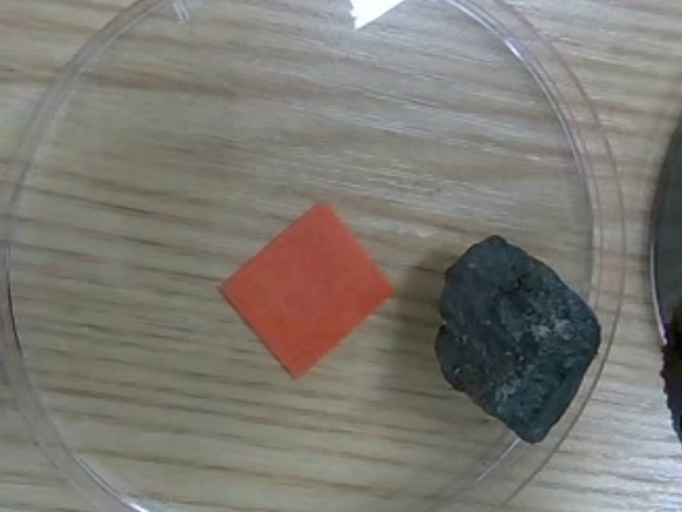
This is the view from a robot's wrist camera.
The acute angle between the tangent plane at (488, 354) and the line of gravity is 31°.
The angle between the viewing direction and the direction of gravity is 17°.
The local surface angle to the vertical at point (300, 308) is 90°.
